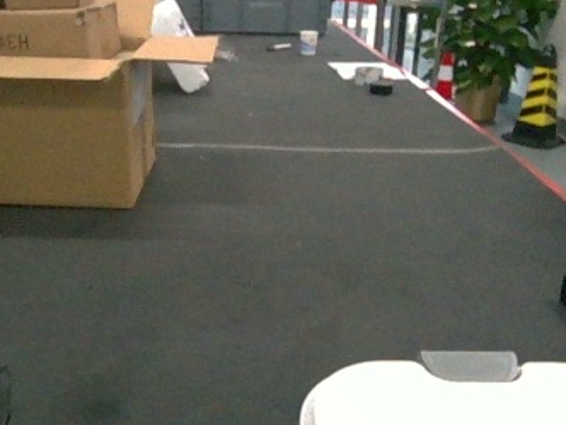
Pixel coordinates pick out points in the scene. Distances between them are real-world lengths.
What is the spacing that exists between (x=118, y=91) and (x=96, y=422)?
55.0 cm

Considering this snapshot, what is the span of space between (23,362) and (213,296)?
254mm

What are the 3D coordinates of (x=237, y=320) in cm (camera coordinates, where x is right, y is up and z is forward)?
(-5.6, -12.9, 82.4)

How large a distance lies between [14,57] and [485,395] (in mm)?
871

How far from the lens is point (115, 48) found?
1.158m

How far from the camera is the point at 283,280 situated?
92.3 cm

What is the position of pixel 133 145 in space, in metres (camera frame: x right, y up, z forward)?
(-0.245, 0.109, 1.105)

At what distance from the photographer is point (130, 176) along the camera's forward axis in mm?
1090

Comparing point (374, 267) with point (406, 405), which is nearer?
point (406, 405)

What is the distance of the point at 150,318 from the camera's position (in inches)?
32.09

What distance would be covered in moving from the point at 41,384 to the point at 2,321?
0.455 feet

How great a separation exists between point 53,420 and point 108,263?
32.2 centimetres

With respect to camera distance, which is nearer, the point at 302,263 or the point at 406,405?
the point at 406,405

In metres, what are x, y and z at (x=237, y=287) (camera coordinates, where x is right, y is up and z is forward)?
(-0.061, -0.098, 0.900)

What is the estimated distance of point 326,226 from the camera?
1094mm

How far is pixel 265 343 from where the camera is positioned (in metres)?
0.781

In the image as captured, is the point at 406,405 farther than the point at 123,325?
No

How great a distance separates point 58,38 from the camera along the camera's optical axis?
1021 mm

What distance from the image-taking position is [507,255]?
103.4cm

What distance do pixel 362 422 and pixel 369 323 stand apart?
420 millimetres

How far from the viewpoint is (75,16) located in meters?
1.013
